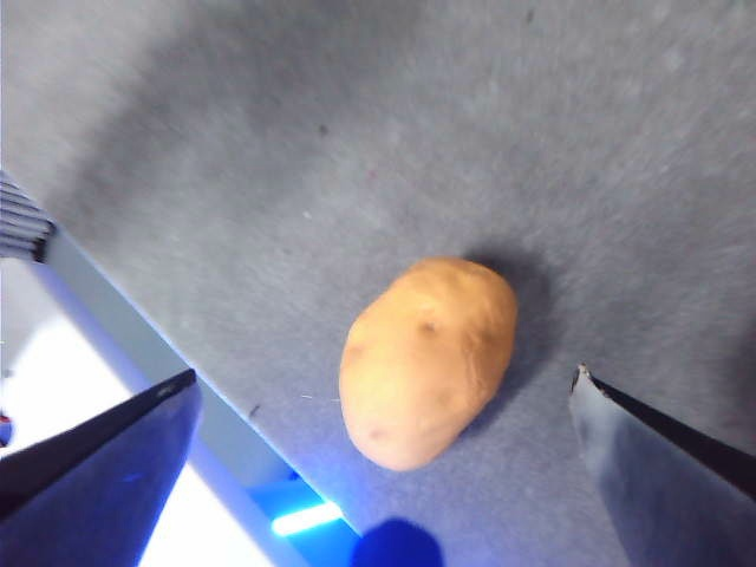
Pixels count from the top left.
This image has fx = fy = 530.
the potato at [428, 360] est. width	6 cm
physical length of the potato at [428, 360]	9 cm
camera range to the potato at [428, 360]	20 cm
